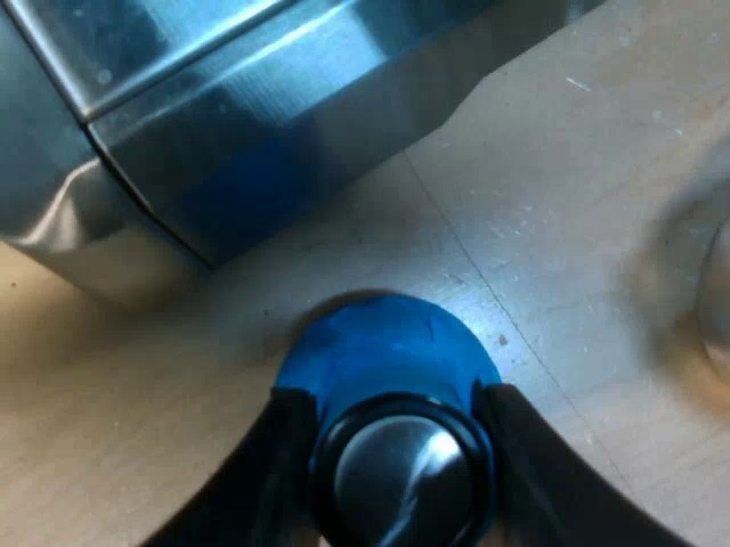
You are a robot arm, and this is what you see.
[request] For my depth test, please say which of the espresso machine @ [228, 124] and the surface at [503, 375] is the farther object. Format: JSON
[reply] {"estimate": "surface at [503, 375]"}
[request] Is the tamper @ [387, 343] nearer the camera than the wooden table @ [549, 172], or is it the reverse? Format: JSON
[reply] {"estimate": "tamper"}
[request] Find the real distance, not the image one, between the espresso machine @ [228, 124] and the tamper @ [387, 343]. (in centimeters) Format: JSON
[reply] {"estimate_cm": 5.0}
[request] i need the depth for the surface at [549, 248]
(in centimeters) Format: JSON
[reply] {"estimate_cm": 16.3}
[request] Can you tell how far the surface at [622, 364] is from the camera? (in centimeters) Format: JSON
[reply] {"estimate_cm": 16.5}
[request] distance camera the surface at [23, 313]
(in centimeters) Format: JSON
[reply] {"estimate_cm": 15.1}
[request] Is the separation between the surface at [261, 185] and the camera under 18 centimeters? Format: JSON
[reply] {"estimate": true}
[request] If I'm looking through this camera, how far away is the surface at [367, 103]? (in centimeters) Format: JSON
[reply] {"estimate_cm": 11.5}
